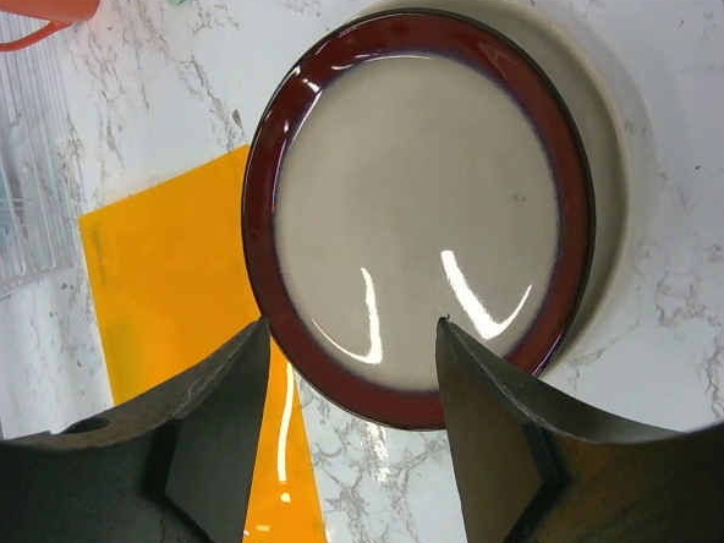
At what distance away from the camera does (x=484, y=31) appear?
192 mm

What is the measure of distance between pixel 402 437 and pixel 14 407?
0.70m

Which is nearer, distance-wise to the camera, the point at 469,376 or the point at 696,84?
the point at 469,376

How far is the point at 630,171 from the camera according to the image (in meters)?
0.19

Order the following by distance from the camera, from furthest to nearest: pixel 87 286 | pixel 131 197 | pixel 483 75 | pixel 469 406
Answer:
1. pixel 87 286
2. pixel 131 197
3. pixel 483 75
4. pixel 469 406

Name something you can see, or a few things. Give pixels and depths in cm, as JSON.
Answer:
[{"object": "cream plate", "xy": [608, 131], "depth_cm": 19.5}]

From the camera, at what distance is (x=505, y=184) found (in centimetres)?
21.7

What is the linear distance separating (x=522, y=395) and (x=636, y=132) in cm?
15.3

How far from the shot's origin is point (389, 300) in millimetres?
263

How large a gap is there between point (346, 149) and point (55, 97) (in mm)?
421

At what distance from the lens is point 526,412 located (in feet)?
0.26

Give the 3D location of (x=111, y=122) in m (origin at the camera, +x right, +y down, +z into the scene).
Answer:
(-0.235, -0.139, 0.442)

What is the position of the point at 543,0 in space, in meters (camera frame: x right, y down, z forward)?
(0.079, -0.118, 0.206)

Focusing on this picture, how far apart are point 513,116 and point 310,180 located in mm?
123

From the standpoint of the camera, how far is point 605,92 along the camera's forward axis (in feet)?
0.62

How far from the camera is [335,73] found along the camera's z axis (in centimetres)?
25.3

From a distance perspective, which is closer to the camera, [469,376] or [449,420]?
[469,376]

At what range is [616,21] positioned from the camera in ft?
0.62
